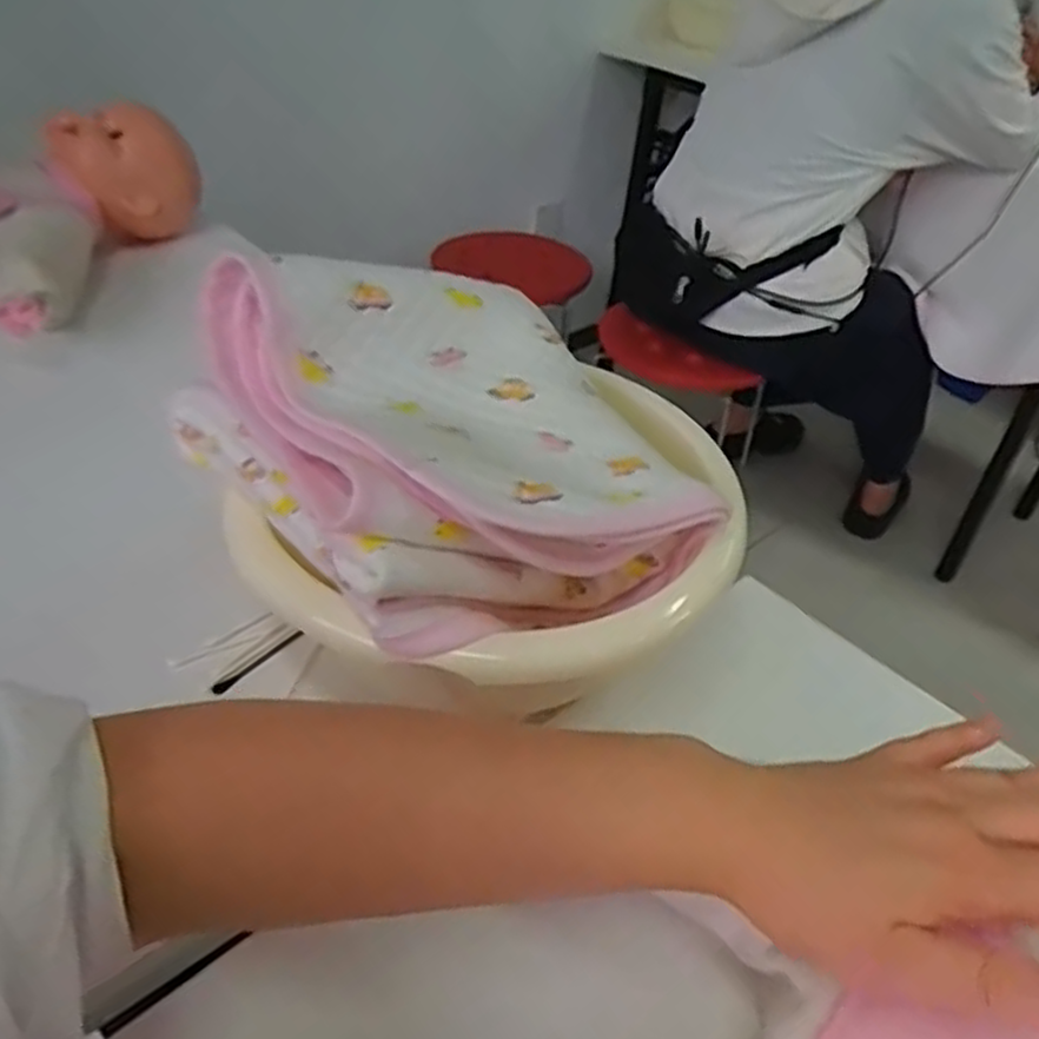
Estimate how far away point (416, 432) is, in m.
0.327
